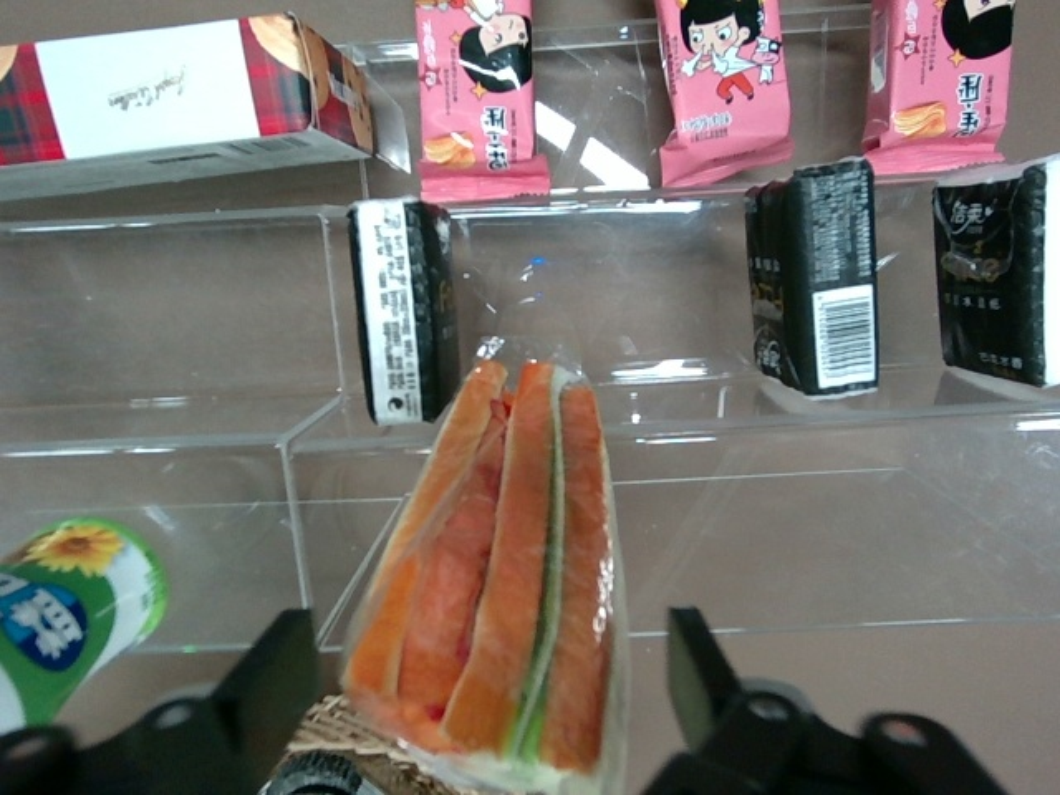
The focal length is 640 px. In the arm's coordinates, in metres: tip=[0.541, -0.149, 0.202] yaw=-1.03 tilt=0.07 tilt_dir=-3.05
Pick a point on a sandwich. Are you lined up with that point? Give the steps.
Sandwich: pixel (496, 580)
Where the gripper would land: (497, 617)
Offset right in the image ≈ 0.002 m
Offset up in the image ≈ 0.019 m
Image right, in the arm's axes = (cos(yaw), sin(yaw)) = (cos(-1.03), sin(-1.03)) = (0.515, -0.857)
Image up, in the arm's axes = (-sin(yaw), cos(yaw)) = (0.857, 0.515)
Move = offset right * image right + offset up * image up = 0.002 * (0.515, -0.857) + 0.019 * (0.857, 0.515) = (0.017, 0.008) m
New position = tip + move = (0.541, -0.149) + (0.017, 0.008) = (0.558, -0.141) m
Distance to move = sqrt(0.017^2 + 0.008^2) = 0.019 m
Lined up (within 0.02 m)? 0.019 < 0.02, so yes
